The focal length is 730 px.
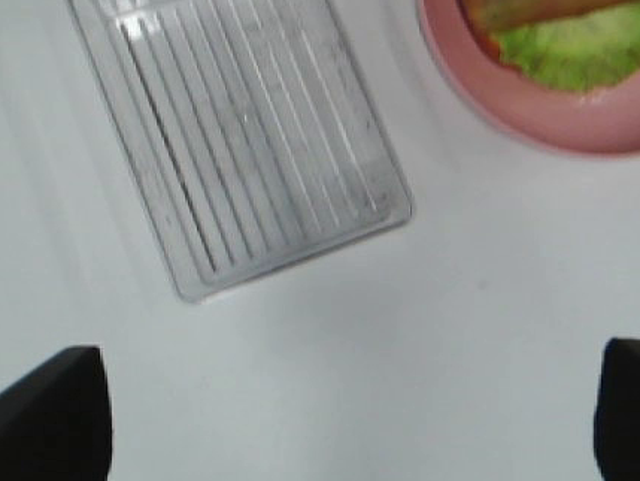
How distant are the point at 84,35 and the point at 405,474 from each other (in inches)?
12.30

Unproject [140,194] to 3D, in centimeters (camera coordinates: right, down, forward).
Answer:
(-10.4, -2.7, 43.3)

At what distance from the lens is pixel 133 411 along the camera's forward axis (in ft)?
1.39

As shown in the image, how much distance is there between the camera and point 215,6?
441mm

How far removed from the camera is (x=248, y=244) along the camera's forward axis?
43.1 cm

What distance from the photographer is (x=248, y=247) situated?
0.43m

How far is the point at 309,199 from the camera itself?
43.2 cm

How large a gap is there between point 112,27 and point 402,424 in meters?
0.29

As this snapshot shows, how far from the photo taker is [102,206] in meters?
0.43

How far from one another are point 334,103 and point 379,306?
0.404 ft

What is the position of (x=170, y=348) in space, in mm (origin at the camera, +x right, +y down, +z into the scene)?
(-84, 61, 427)

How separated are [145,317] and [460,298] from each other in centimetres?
18.1

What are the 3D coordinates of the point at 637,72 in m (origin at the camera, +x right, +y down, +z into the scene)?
(0.191, -0.101, 0.431)

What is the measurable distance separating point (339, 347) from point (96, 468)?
0.32 meters

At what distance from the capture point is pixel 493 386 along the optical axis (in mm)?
425

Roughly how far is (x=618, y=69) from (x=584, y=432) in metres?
0.21

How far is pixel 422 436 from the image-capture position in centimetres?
42.3

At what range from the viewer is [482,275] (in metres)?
0.43
